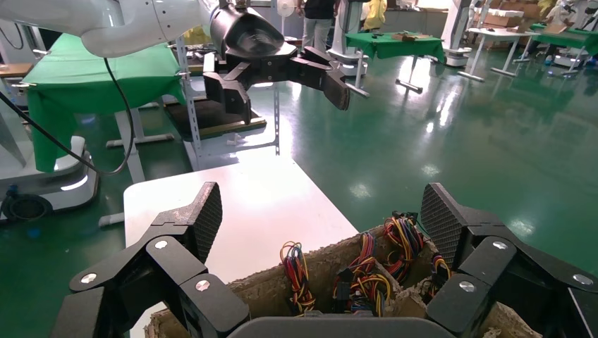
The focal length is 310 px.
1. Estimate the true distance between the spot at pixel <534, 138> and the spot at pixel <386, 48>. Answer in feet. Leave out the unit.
5.4
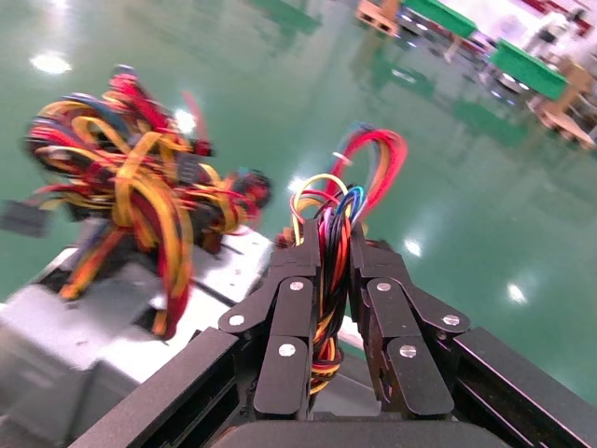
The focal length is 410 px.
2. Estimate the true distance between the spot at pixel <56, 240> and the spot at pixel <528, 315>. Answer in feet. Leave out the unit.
7.4
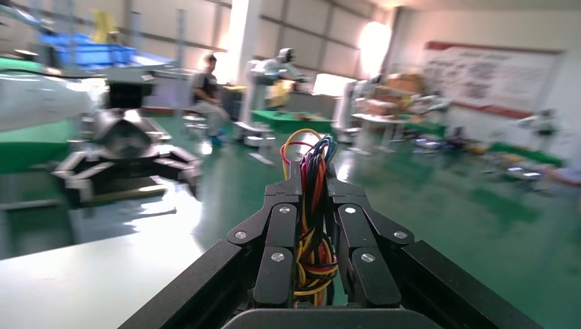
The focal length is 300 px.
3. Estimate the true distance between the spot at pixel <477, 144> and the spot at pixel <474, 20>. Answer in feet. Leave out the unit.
7.3
